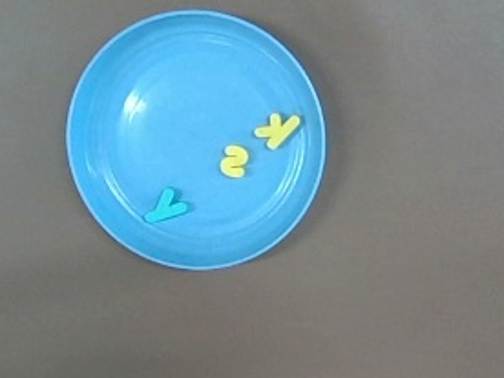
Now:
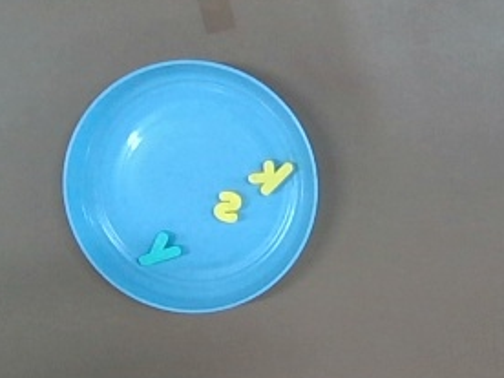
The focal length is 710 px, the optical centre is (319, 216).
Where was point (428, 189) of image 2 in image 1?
[437, 141]
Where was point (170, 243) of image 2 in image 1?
[176, 200]
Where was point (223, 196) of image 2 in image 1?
[229, 150]
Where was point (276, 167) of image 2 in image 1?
[283, 120]
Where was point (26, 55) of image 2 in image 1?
[27, 9]
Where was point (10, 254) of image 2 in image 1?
[14, 213]
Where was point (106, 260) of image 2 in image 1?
[112, 217]
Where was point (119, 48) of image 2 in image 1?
[121, 0]
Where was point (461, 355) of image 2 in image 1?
[472, 311]
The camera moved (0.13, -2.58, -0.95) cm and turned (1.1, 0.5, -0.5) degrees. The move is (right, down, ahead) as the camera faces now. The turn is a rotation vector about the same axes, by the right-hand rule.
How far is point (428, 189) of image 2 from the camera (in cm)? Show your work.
Match in image 1: (437, 141)
Lens distortion: small
Without the rotation = (437, 141) rotated by (-1.1, -0.5, 0.5) degrees = (431, 156)
Shift in y = 156 - 189 = -33 px
Pixels from centre = 156 - 216 = -60 px
Depth = (focal length · move down - pixels from centre · move ahead) / shift = (710 · (-2.58) - (-60) · (-0.95)) / (-33) = (-1831.8 - 57) / (-33) = -1888.8 / (-33) = 57.2 cm
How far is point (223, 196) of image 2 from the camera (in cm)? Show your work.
Match in image 1: (229, 150)
Lens distortion: small
Without the rotation = (229, 150) rotated by (-1.1, -0.5, 0.5) degrees = (223, 163)
Shift in y = 163 - 196 = -33 px
Pixels from centre = 163 - 216 = -53 px
Depth = (focal length · move down - pixels from centre · move ahead) / shift = (710 · (-2.58) - (-53) · (-0.95)) / (-33) = (-1831.8 - 50.35) / (-33) = -1882.15 / (-33) = 57.0 cm
